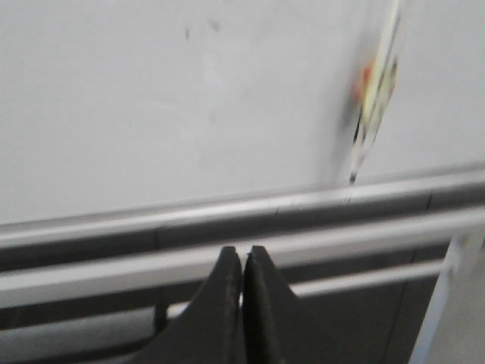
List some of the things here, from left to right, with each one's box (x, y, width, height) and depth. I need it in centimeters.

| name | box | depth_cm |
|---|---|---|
| white metal rail | [0, 207, 485, 101] | 29.1 |
| white metal rail | [0, 165, 485, 86] | 26.6 |
| white metal rail | [167, 259, 280, 60] | 38.6 |

